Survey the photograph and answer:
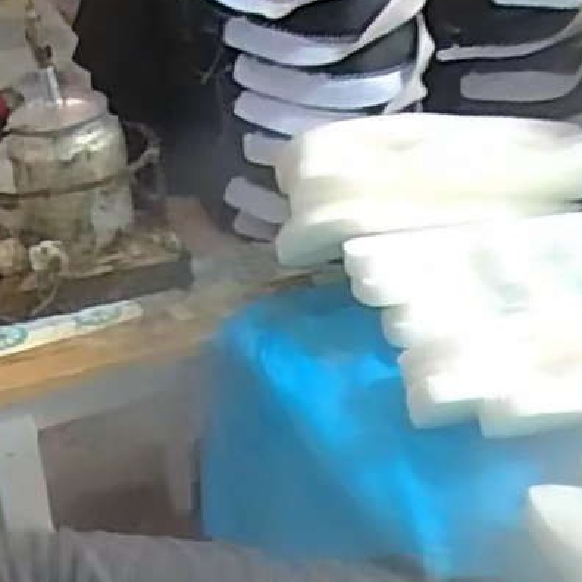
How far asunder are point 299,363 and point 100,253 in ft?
0.744

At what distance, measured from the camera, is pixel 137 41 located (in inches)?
35.93

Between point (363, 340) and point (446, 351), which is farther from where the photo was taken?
point (363, 340)

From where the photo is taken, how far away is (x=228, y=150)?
3.107ft

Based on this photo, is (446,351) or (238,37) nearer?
(446,351)

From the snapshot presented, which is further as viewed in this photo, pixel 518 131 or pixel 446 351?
pixel 518 131

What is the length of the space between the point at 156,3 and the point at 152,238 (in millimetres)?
210

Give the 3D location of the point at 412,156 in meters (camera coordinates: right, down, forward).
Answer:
(0.094, -0.106, 0.804)

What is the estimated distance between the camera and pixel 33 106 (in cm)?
86.6

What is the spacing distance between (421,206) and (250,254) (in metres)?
0.201

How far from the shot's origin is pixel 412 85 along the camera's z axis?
0.877m

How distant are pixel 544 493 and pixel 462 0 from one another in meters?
0.522

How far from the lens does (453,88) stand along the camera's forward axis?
96.4 cm

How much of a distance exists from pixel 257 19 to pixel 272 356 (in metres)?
0.281

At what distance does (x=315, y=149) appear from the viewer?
0.778 metres

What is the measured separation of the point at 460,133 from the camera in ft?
2.677

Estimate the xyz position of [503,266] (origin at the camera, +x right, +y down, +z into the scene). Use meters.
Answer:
(0.158, -0.018, 0.774)

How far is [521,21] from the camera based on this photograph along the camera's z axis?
0.935m

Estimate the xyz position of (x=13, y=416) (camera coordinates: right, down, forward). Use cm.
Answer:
(-22.7, 10.3, 77.6)

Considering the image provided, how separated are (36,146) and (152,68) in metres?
0.151

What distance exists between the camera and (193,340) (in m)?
0.825
